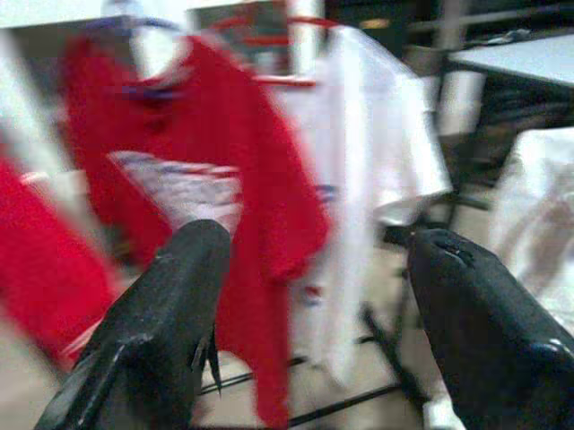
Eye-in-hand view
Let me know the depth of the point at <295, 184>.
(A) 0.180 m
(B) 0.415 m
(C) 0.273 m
B
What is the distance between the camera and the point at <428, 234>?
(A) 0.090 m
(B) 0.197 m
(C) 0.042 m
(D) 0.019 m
A
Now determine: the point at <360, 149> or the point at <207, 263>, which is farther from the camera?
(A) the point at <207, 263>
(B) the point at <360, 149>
B
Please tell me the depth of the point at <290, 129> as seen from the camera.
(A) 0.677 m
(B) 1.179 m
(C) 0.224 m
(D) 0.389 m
D
